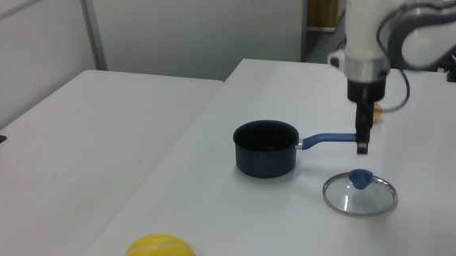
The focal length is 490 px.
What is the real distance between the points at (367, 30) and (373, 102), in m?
0.156
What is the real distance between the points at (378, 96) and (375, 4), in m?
0.190
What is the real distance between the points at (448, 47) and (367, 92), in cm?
19.5
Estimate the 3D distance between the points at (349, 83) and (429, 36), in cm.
21.5
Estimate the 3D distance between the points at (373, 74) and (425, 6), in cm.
15.6
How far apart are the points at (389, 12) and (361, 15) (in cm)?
5.2
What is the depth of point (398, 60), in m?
0.836
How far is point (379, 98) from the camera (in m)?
0.984
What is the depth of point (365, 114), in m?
0.992
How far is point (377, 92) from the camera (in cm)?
97.4
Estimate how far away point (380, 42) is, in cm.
90.5
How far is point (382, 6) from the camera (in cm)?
86.2
